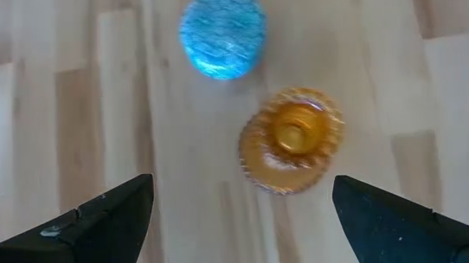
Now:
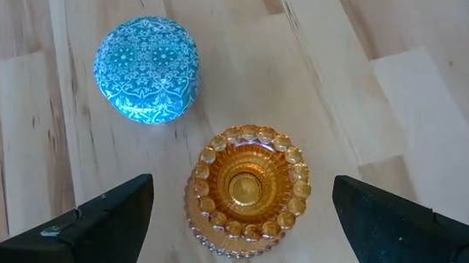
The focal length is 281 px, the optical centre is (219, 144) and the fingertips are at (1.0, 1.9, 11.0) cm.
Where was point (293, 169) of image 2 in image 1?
[332, 124]
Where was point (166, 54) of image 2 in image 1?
[241, 22]
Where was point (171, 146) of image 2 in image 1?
[233, 99]
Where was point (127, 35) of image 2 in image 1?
[210, 2]
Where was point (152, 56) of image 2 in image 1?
[229, 23]
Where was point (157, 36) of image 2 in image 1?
[234, 6]
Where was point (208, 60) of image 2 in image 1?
[275, 29]
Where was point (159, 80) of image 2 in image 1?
[233, 44]
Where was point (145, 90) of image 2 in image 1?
[221, 51]
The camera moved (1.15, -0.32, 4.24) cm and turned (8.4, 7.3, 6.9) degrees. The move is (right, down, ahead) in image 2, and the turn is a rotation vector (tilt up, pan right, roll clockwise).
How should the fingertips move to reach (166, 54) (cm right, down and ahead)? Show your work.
Same point in image 1: (241, 22)
Lens distortion: small
Corrected for the turn = (241, 22) rotated by (-8.4, -7.3, -6.9) degrees = (193, 69)
Parallax in x = 193 - 166 = 27 px
Pixels from centre = 193 - 219 = -26 px
Depth = (focal length * move right - pixels from centre * move ahead) / parallax = (281 * 1.15 - (-26) * 4.24) / 27 = (323.15 - (-110.24)) / 27 = 433.39 / 27 = 16.1 cm
Right of the camera = (x - centre x) * depth / focal length = (166 - 219) * 16.1 / 281 = -3.0 cm
Down from the camera = (y - centre y) * depth / focal length = (54 - 144) * 16.1 / 281 = -5.2 cm
From the fingertips = (right, down, depth) - fingertips = (-3.0, -5.2, 16.1) - (1.0, 1.9, 11.0) = (-4.0, -7.1, 5.1) cm
Would the fingertips close on that exact spot? no
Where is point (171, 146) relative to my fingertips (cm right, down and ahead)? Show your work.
Same point in image 1: (233, 99)
Lens distortion: small
Corrected for the turn = (233, 99) rotated by (-8.4, -7.3, -6.9) degrees = (194, 141)
Parallax in x = 194 - 171 = 23 px
Pixels from centre = 194 - 219 = -25 px
Depth = (focal length * move right - pixels from centre * move ahead) / parallax = (281 * 1.15 - (-25) * 4.24) / 23 = (323.15 - (-106)) / 23 = 429.15 / 23 = 18.7 cm
Right of the camera = (x - centre x) * depth / focal length = (171 - 219) * 18.7 / 281 = -3.2 cm
Down from the camera = (y - centre y) * depth / focal length = (146 - 144) * 18.7 / 281 = 0.1 cm
From the fingertips = (right, down, depth) - fingertips = (-3.2, 0.1, 18.7) - (1.0, 1.9, 11.0) = (-4.2, -1.8, 7.7) cm
Would the fingertips close on that exact spot? no
